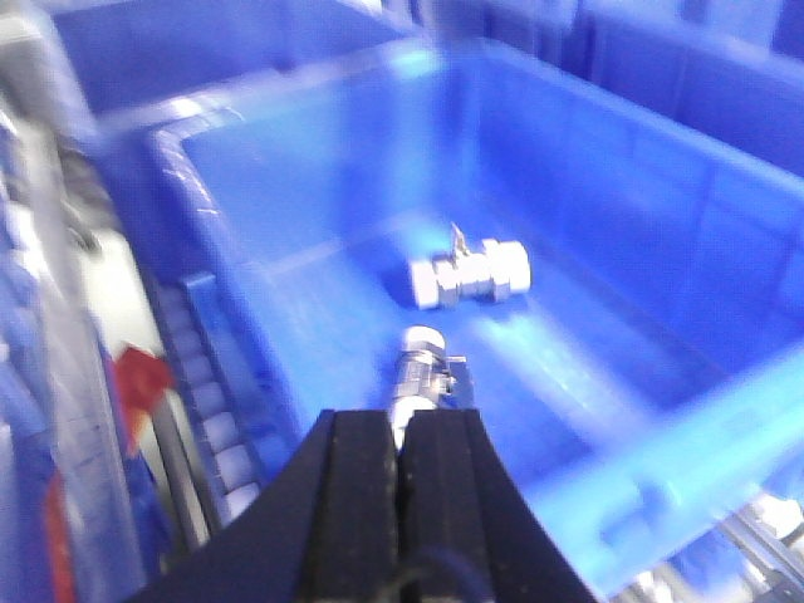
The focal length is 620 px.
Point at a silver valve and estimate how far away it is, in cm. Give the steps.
Location: (495, 273)
Edge pixels: (409, 270), (528, 257)
Span in the image = sqrt((528 - 409)**2 + (270 - 257)**2) = 120 px
Real span ~ 9.8 cm
Depth = focal length * real span / span in the image = 620 * 9.8 / 120 = 50.6 cm
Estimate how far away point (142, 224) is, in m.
0.564
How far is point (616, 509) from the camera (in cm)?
23.4
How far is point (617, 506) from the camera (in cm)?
23.4
